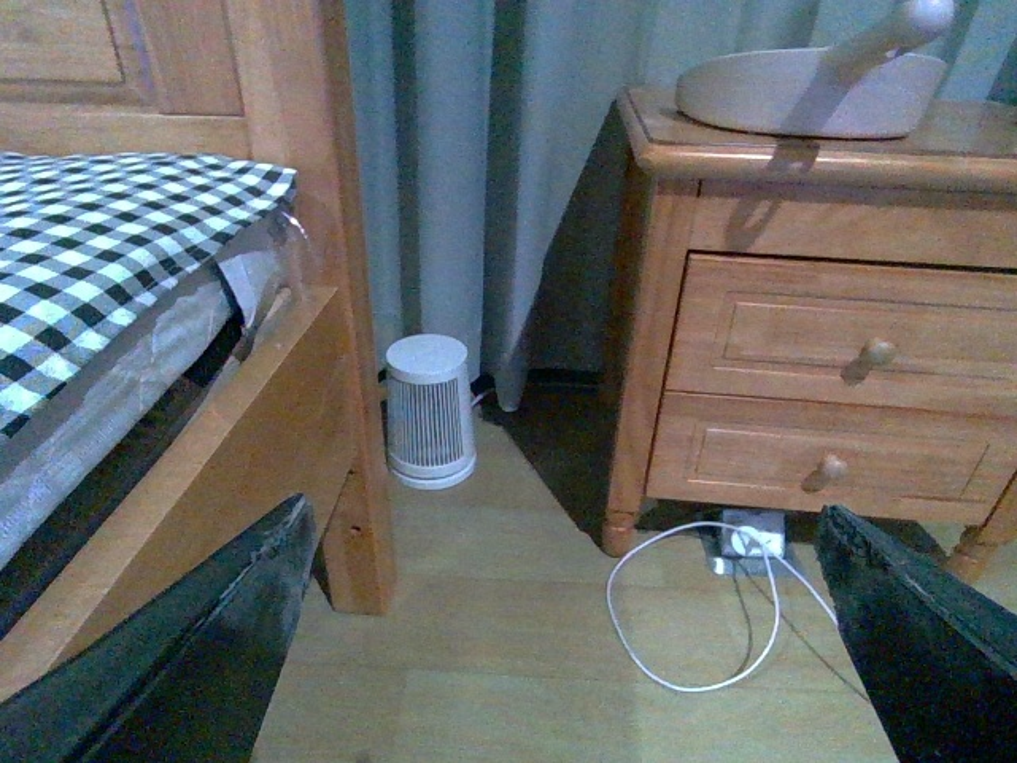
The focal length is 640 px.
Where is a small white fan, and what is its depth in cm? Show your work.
Pixel: (429, 412)
Edges: (429, 334), (432, 488)
Size in the image = √((432 - 429)² + (488 - 334)²) = 154 px
True size ≈ 22.0 cm
Depth = focal length · true size / size in the image = 640 · 22.0 / 154 = 91.4 cm
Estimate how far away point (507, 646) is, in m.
0.710
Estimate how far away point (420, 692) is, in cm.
66.1
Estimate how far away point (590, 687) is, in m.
0.668
